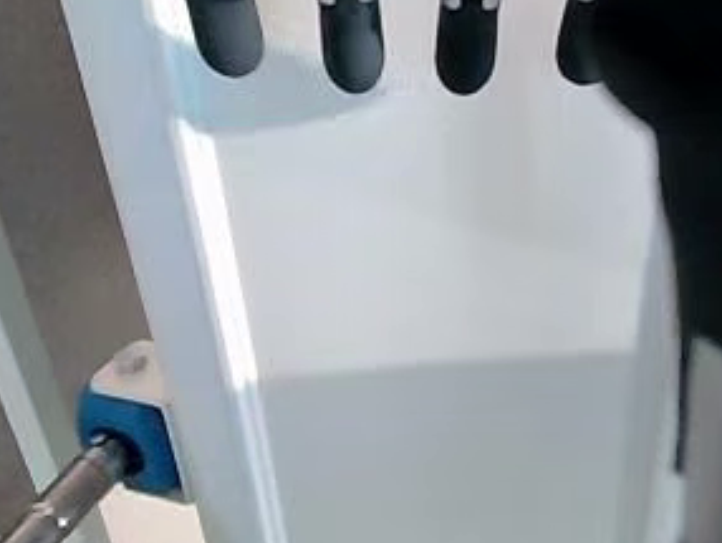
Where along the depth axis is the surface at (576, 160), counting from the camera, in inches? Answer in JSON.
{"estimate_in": 7.9}

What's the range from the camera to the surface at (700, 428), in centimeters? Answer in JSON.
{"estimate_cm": 7.0}

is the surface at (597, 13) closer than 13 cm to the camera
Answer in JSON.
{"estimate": true}

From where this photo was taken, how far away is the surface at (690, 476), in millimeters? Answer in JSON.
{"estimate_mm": 73}

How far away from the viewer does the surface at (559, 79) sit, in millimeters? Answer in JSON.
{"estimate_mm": 191}

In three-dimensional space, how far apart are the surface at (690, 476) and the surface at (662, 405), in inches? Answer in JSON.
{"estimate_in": 6.1}

